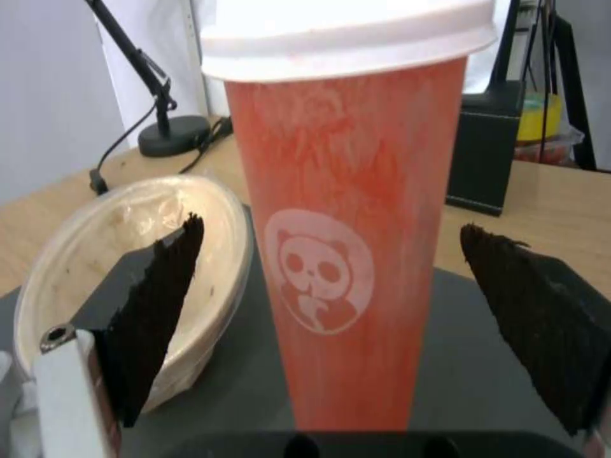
Query: Is the cup at (347, 242) nearer to the camera than pixel (469, 337), or the other way round?
Result: cup at (347, 242)
Query: Is the white snap lid at (344, 32) nearer to the camera than the bowl at (95, 254), or the other way round?
Result: white snap lid
Query: Is pixel (330, 138) nearer to the camera than pixel (90, 151), or the other way round?
Result: pixel (330, 138)
Query: Is pixel (132, 299) nearer to the camera than pixel (553, 242), or the other way round?
Result: pixel (132, 299)
Query: Tell me how far into the scene pixel (229, 364) sits, measured from the camera. Give it in cm. Number only.
Result: 22.3
Query: Give the 3D distance separating pixel (229, 364) and pixel (132, 299). Give it in cm. Number only.
Result: 16.0
Query: Could you estimate how far pixel (22, 301) is from the camera? Give it in cm. Number only.
Result: 19.0
